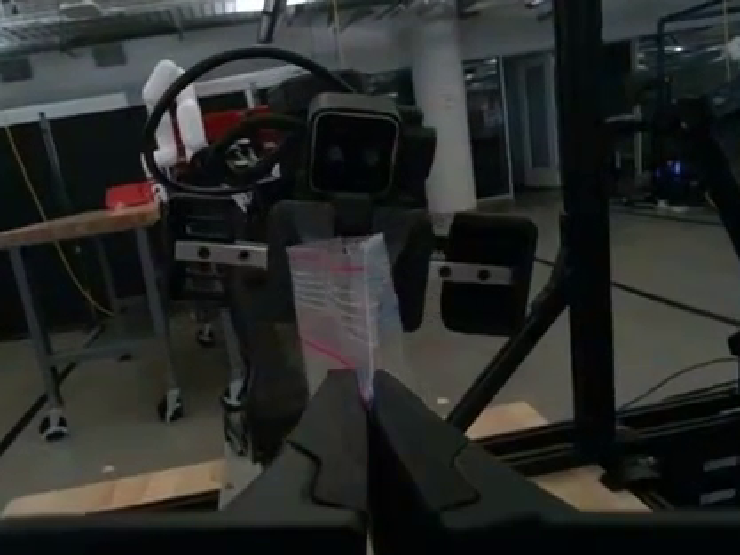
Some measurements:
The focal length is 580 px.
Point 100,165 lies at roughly four hundred eleven centimetres from the camera.
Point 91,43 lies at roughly four hundred sixty-seven centimetres from the camera.
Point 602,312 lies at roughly sixty-five centimetres from the camera.
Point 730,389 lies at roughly seventy-eight centimetres from the camera.
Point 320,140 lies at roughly twenty-nine centimetres from the camera.
